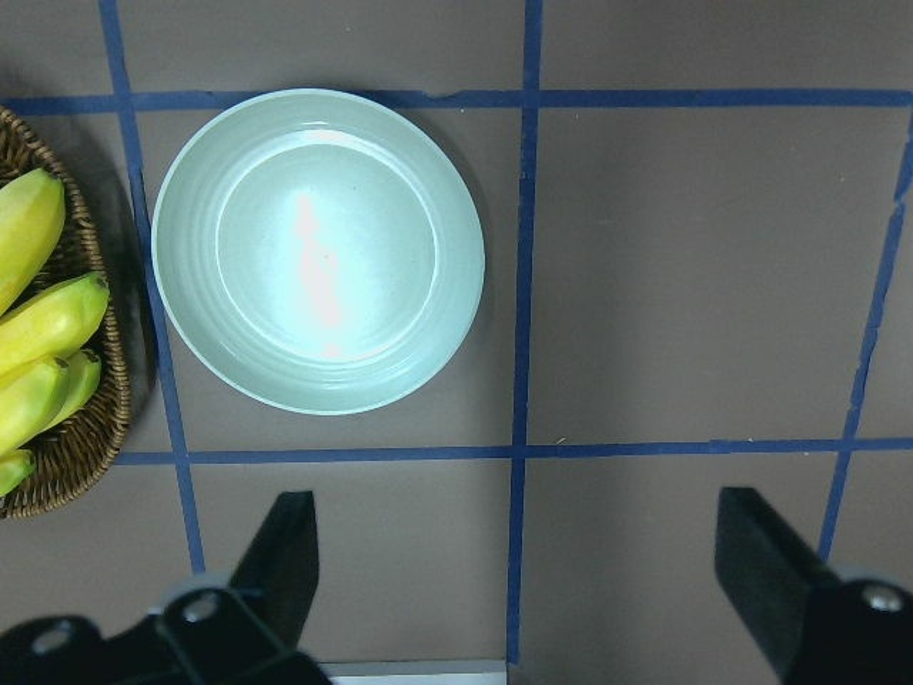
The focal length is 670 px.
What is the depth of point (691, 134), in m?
0.41
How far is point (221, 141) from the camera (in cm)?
38.0
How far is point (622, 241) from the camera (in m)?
0.43
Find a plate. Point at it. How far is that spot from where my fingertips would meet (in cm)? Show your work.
Where the fingertips would meet: at (515, 502), depth ≈ 15.9 cm
Plate: at (318, 250), depth ≈ 41.6 cm
Ahead = object depth − fingertip depth = 41.6 − 15.9 = 25.7 cm
Right of the fingertips ≈ -10.4 cm
Down from the fingertips ≈ -9.5 cm
Distance = √(ahead² + right² + down²) = √(25.7² + (-10.4)² + (-9.5)²) = 29.3 cm
